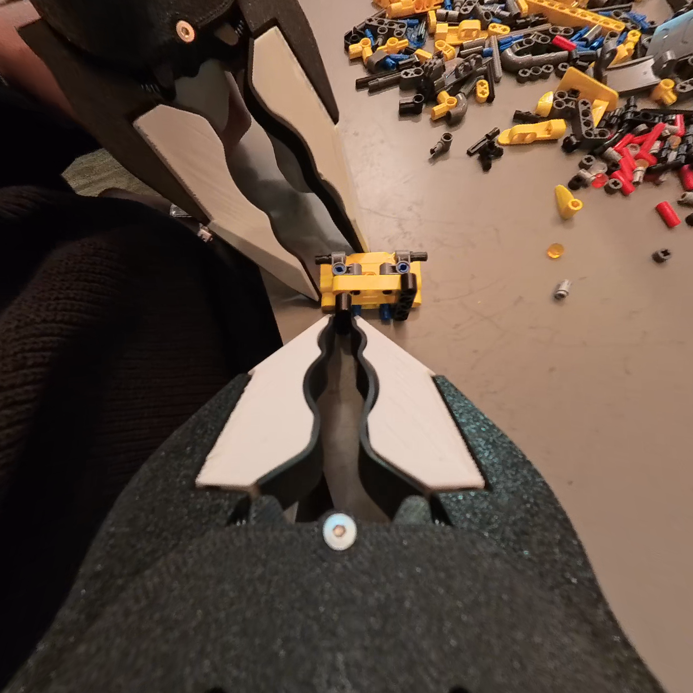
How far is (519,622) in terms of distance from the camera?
4.2cm

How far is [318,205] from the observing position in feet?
0.613

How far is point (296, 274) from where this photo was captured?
15.0 centimetres

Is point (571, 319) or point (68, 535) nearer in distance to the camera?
point (68, 535)

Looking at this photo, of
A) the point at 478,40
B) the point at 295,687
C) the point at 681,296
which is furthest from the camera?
the point at 478,40

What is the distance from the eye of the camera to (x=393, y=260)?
16.1cm

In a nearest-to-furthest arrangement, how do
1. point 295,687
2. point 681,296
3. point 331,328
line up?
point 295,687, point 331,328, point 681,296

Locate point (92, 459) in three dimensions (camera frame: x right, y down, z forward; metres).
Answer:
(-0.120, 0.053, 0.137)

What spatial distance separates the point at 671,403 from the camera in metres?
0.146

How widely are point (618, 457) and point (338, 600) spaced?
16.5cm

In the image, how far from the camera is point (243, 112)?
163 mm

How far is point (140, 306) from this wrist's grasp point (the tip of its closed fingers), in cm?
12.0

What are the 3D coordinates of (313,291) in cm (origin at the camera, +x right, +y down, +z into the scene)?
(-1.8, -3.0, 15.9)

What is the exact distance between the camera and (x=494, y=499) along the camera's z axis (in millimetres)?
61

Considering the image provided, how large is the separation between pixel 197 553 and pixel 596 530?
17.1 centimetres

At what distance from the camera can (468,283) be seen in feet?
0.552

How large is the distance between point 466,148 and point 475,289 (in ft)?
0.332

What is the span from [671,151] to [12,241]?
369mm

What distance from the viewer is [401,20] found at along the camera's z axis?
0.217 metres

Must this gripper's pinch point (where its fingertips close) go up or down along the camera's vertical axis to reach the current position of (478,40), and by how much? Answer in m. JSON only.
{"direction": "up", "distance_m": 0.199}

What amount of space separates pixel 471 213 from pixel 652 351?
0.122 metres

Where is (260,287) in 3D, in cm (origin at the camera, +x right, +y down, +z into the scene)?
(-5.3, -3.7, 18.0)

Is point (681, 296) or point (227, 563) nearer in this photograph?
point (227, 563)

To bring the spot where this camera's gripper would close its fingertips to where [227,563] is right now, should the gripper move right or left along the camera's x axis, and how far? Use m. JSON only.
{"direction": "left", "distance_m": 0.019}

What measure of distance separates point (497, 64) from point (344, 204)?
170 millimetres

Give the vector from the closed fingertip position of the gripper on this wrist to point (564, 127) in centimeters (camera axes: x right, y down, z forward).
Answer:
(13.6, -12.3, 2.9)
